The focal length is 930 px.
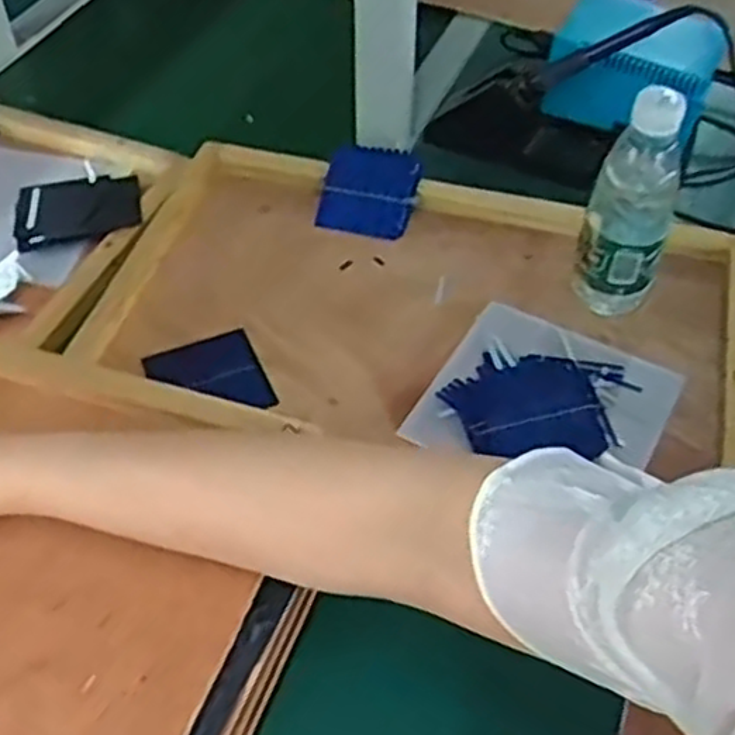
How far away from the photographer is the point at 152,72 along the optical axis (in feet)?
4.46

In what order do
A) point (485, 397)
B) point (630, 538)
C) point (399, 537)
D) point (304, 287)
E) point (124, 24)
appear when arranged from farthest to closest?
point (124, 24) → point (304, 287) → point (485, 397) → point (399, 537) → point (630, 538)

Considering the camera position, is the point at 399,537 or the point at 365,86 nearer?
the point at 399,537

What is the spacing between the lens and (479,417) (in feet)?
2.07

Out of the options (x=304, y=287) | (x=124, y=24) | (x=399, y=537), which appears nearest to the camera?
(x=399, y=537)

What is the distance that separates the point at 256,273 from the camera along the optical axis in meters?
0.74

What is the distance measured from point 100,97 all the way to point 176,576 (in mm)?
1092

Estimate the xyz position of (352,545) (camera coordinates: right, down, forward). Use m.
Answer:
(-0.007, 0.079, 0.411)

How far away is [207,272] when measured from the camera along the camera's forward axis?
0.74 metres

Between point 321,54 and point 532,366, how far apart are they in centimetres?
76.1

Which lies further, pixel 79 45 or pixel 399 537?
pixel 79 45

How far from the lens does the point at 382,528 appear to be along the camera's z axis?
0.41 meters

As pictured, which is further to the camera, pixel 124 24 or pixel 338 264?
pixel 124 24

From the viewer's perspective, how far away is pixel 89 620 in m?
0.46

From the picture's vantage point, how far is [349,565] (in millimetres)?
418

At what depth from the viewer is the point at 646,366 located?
675 mm

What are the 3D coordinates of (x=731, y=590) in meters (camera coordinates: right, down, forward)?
(0.118, 0.072, 0.299)

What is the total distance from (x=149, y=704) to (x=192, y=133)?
1.12 m

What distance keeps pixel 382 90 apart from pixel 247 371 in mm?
285

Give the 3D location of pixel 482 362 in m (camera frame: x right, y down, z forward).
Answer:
(0.082, -0.004, 0.661)

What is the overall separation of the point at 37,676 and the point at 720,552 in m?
0.32

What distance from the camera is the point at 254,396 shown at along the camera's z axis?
66.2 centimetres

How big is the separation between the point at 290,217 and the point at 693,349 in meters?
0.34
